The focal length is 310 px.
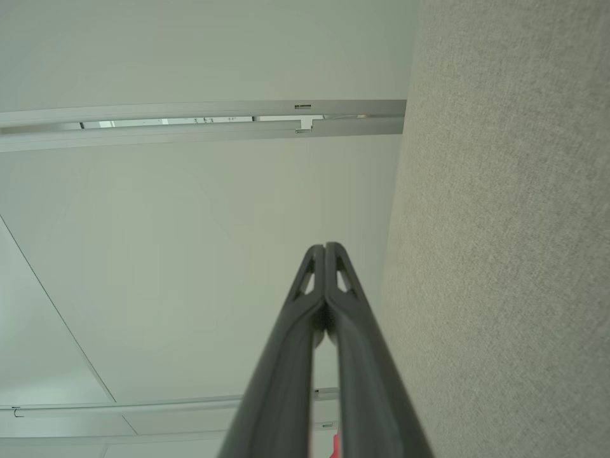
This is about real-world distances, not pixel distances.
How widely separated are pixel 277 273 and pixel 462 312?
0.694m

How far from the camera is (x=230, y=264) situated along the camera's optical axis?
0.884 metres

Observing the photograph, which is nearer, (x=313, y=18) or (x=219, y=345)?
(x=313, y=18)

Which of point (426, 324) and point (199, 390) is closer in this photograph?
point (426, 324)

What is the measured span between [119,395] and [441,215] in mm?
1374

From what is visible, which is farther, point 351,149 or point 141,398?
point 141,398

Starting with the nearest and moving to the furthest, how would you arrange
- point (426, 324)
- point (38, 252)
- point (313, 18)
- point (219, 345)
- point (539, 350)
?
point (539, 350), point (426, 324), point (313, 18), point (38, 252), point (219, 345)

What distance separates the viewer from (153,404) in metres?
1.216

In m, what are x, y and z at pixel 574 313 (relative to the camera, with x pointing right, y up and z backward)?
(0.129, -0.040, -0.143)

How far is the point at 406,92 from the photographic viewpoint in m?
0.665

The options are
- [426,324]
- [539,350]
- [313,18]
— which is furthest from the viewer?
[313,18]

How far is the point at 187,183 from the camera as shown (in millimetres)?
759

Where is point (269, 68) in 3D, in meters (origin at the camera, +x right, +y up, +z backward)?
(-0.070, 0.324, -0.638)

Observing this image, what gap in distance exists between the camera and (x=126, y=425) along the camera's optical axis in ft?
4.216

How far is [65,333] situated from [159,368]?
0.313 meters

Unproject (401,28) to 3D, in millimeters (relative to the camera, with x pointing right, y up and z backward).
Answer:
(191, 390, -600)

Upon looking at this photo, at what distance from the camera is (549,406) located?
0.161 m

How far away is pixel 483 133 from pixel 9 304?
4.187 feet

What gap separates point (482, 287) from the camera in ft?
0.703

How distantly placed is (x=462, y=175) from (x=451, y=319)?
120 mm

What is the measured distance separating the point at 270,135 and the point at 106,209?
0.454 metres

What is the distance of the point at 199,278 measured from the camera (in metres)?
0.906

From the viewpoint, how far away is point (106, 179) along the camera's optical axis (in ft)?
2.465
